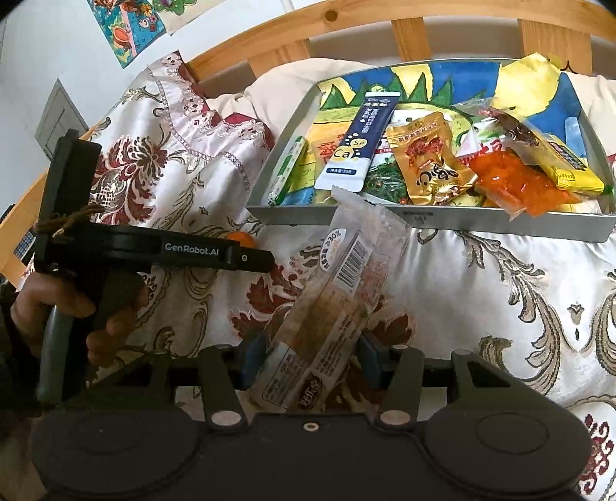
Going straight from the surface at <196, 75> to the surface at <113, 245> covers 0.51 m.
The surface at <344, 265> appears at a camera distance of 0.14 m.
The camera sees the surface at <385, 159> at a depth of 0.25 m.
The surface at <483, 98> has a depth from the camera of 0.25 m.
Seen from the camera, the surface at <196, 75> lies further off than the surface at <518, 241> by about 0.29 m.
In this image, the depth of the surface at <315, 338> is roughly 0.13 m.
The depth at the surface at <113, 245> is 0.14 m.
